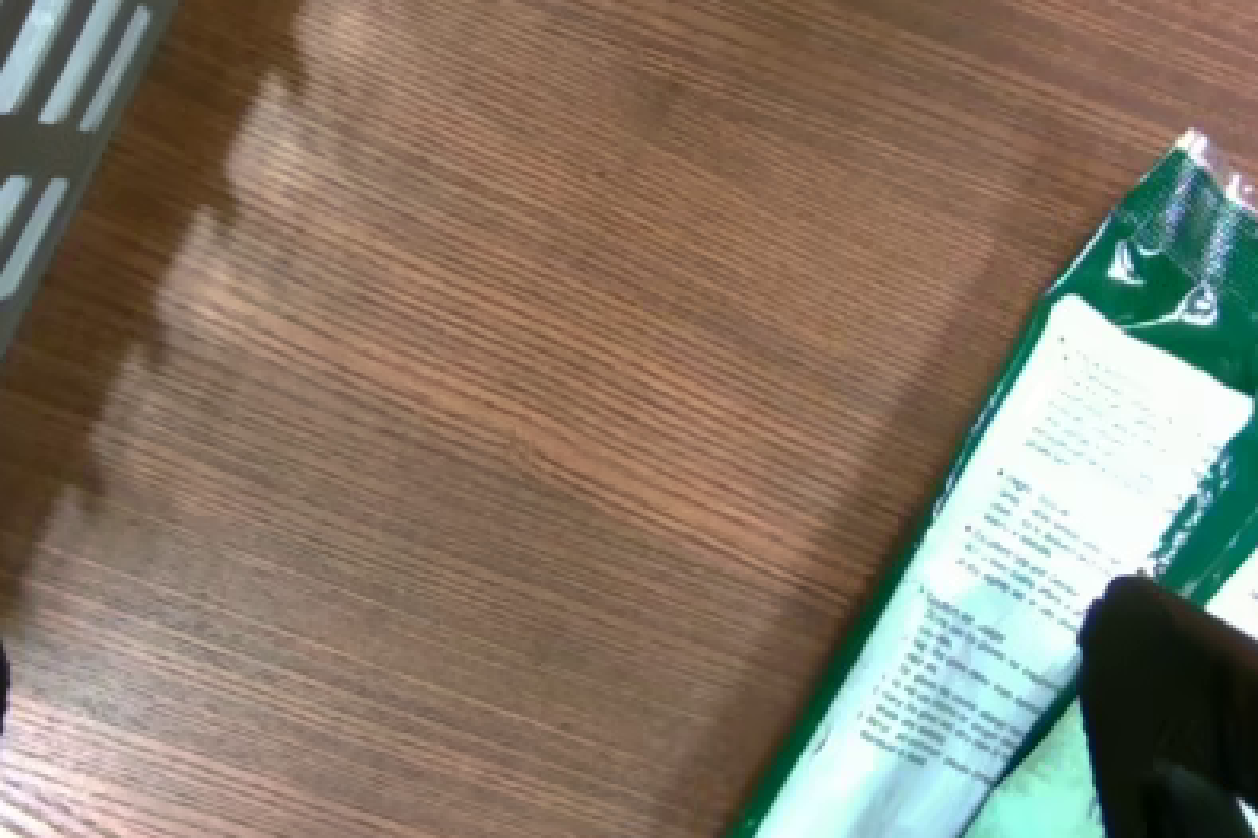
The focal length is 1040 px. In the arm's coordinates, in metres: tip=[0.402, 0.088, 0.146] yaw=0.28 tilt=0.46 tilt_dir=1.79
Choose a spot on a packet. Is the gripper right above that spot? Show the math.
Packet: at (1246, 438)
Going straight down, the gripper lands at: (524, 419)
Offset right in the image ≈ 0.172 m
Offset up in the image ≈ -0.003 m
Image right, in the arm's axes = (cos(yaw), sin(yaw)) = (cos(0.28), sin(0.28)) = (0.961, 0.276)
Image up, in the arm's axes = (-sin(yaw), cos(yaw)) = (-0.276, 0.961)
Move = offset right × image right + offset up × image up = 0.172 × (0.961, 0.276) + (-0.003) × (-0.276, 0.961) = (0.166, 0.045) m
Target = tip + move = (0.402, 0.088) + (0.166, 0.045) = (0.568, 0.133) m
Distance to move = √(0.166² + 0.045²) = 0.172 m
Lined up (within 0.02 m)? 0.172 ≥ 0.02, so no
